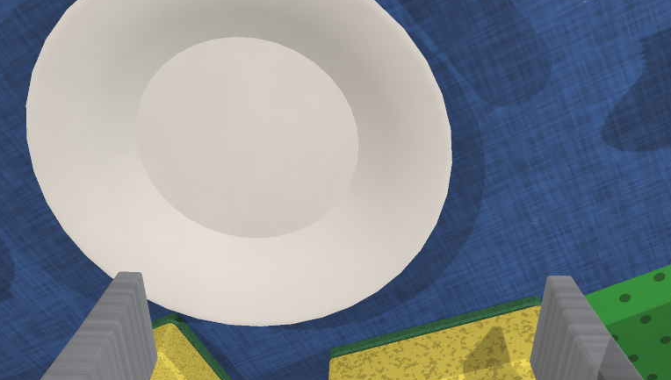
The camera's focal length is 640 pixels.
Report the depth value at the plate at 240,141. Measure in centimetres. No need to be exact. Answer in a sentence.
The image puts the plate at 240,141 at a depth of 26 cm.
From the plate at 240,141, how far is pixel 517,114 in centimetres? No need to be exact. Answer in a sentence.
The vector from the plate at 240,141 to pixel 517,114 has a length of 11 cm.
I need the actual distance from pixel 600,269 to pixel 561,74, not the on-screen one. Measure in centimetres. No need to be exact. Answer in a sentence.
distance from pixel 600,269 to pixel 561,74 is roughly 10 cm
Estimate the camera's range to pixel 491,126. Measure in centimetres. No need to be exact. Answer in a sentence.
The camera sees pixel 491,126 at a depth of 26 cm.
how far away is pixel 422,283 from the camera in this shot
Measure in centimetres. No need to be exact. Answer in a sentence.
From the lens, pixel 422,283 is about 30 cm away.
